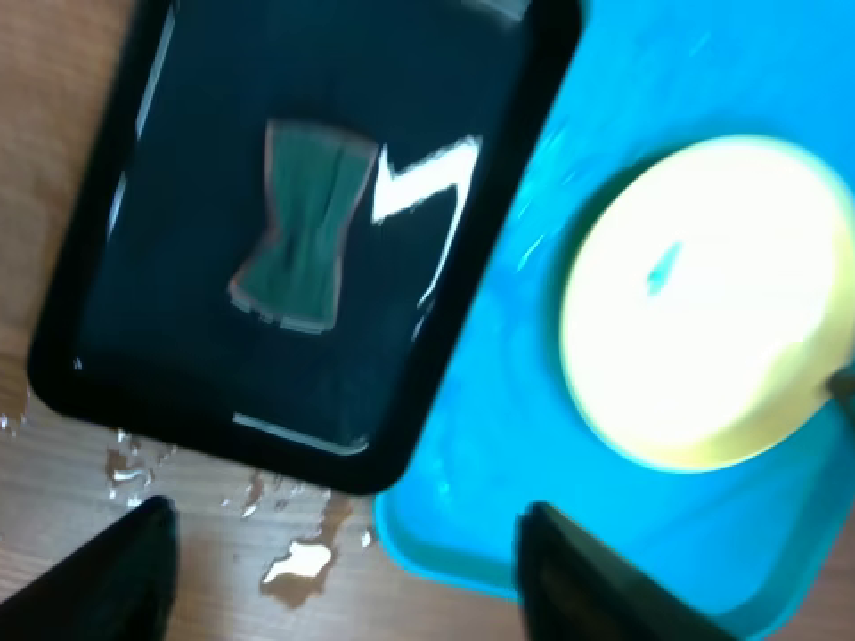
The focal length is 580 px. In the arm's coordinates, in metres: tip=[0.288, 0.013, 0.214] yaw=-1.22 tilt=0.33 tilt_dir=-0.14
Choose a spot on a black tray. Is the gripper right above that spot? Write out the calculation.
Black tray: at (162, 362)
Where the gripper would land: (286, 325)
Offset right in the image ≈ -0.062 m
Offset up in the image ≈ -0.022 m
Image right, in the arm's axes = (cos(yaw), sin(yaw)) = (cos(-1.22), sin(-1.22)) = (0.344, -0.939)
Image up, in the arm's axes = (-sin(yaw), cos(yaw)) = (0.939, 0.344)
Move = offset right * image right + offset up * image up = -0.062 * (0.344, -0.939) + (-0.022) * (0.939, 0.344) = (-0.042, 0.051) m
New position = tip + move = (0.288, 0.013) + (-0.042, 0.051) = (0.246, 0.064) m
Distance to move = sqrt((-0.042)^2 + 0.051^2) = 0.066 m
Lined up (within 0.02 m)? 0.066 >= 0.02, so no
